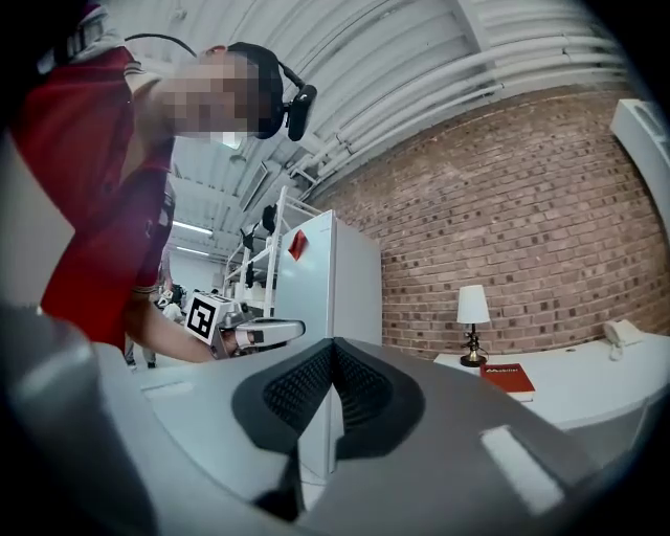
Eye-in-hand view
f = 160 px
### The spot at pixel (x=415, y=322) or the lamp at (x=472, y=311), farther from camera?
The spot at pixel (x=415, y=322), it's more distant.

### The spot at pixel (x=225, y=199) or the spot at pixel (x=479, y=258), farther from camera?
The spot at pixel (x=225, y=199), it's more distant.

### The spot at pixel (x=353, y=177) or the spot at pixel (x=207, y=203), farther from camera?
The spot at pixel (x=207, y=203), it's more distant.

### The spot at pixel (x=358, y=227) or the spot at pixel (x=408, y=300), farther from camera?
The spot at pixel (x=358, y=227), it's more distant.

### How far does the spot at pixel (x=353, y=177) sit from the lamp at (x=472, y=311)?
approx 1.70m

